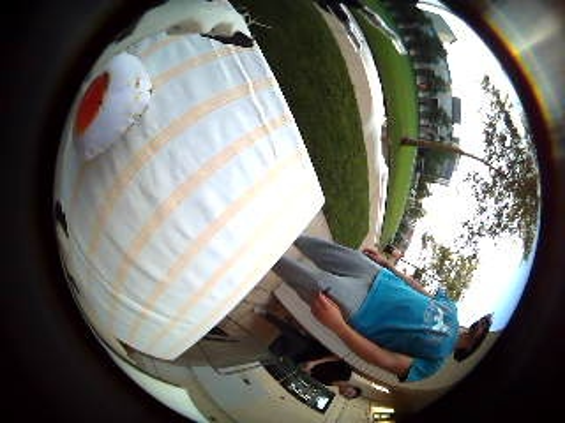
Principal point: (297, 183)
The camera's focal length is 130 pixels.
The nearer to the camera, of point x=392, y=136 and point x=196, y=182, is point x=196, y=182.
Measured from the camera, point x=352, y=182 is 2.06m away.
Point x=357, y=221 sits deeper in the scene than point x=225, y=140, by 2.62m.
The 3D distance between point x=392, y=136 and point x=225, y=140 comes to 4.66m.
From the viewpoint of this photo, point x=376, y=191 is 3.26m away.
